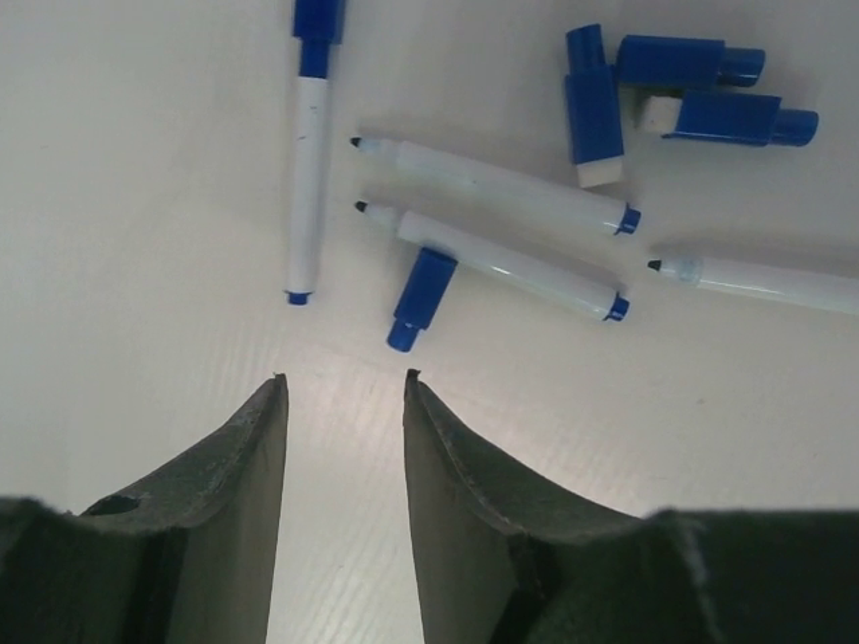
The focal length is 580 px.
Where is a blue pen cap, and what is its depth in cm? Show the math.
Position in the image: (435, 267)
Edges: (399, 351), (440, 253)
Size in the image = √((440 − 399)² + (351 − 253)²) = 106 px
Real size ≈ 3.4 cm
Distance from the camera = focal length × real size ÷ size in the image = 580 × 3.4 ÷ 106 = 18.6 cm
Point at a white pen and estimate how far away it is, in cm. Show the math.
Position in the image: (553, 200)
Edges: (353, 144), (638, 223)
Size in the image = √((638 − 353)² + (223 − 144)²) = 296 px
Real size ≈ 8.6 cm
Distance from the camera = focal length × real size ÷ size in the image = 580 × 8.6 ÷ 296 = 16.9 cm
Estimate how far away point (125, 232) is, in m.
0.211
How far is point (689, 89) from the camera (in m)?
0.146
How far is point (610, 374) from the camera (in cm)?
18.2
